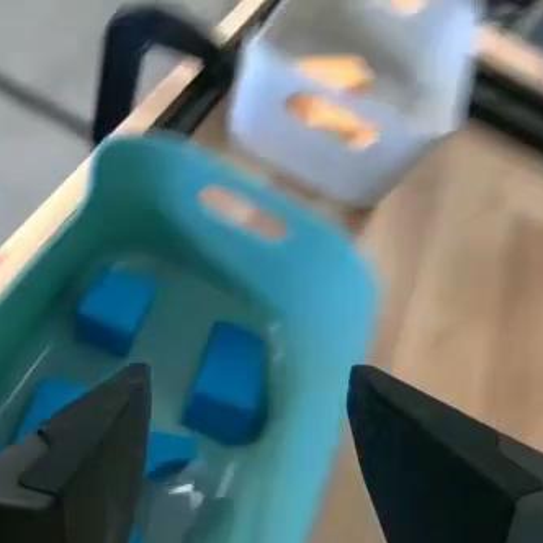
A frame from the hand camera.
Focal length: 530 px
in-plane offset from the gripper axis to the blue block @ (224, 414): 0.4 cm to the left / 8.1 cm down
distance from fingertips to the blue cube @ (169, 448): 13.1 cm
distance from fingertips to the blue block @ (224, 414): 14.4 cm
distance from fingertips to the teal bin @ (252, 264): 17.4 cm
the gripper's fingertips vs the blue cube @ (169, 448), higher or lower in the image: higher
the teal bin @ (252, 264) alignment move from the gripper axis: 1.1 cm to the right / 2.2 cm down
